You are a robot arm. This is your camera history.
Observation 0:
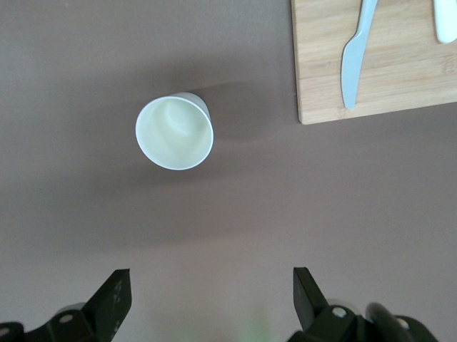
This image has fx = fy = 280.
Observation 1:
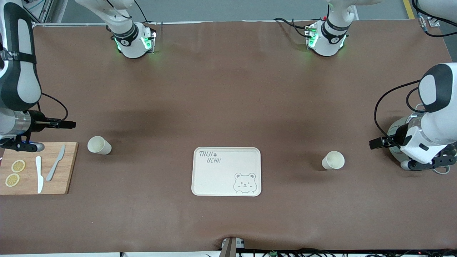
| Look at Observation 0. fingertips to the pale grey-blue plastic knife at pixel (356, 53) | Right 15 cm / up 17 cm / forward 16 cm. |
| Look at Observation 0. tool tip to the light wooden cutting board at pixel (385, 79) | 29 cm. |
